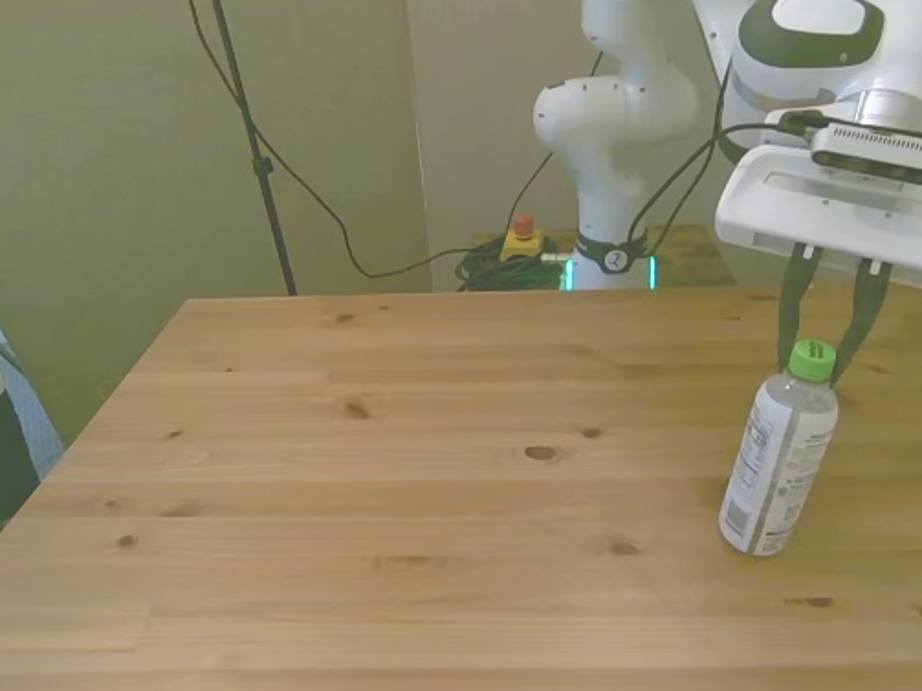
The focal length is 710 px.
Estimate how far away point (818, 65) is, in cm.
56.0
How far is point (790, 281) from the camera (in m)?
0.537
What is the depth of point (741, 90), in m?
0.618
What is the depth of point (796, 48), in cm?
56.0
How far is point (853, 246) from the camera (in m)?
0.529
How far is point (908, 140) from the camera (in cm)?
52.6
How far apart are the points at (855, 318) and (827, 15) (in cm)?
24.2
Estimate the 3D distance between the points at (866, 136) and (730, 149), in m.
0.170
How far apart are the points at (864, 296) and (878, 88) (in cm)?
16.4
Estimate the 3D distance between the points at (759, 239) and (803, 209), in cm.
4.2
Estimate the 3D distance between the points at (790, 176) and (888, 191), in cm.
7.0
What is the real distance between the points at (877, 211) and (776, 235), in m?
0.072
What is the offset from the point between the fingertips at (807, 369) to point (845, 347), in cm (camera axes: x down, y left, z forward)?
-1.6, -2.3, -1.2
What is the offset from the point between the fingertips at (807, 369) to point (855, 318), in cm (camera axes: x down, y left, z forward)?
-3.7, -3.2, -0.5
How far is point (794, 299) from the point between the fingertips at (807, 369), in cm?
5.3
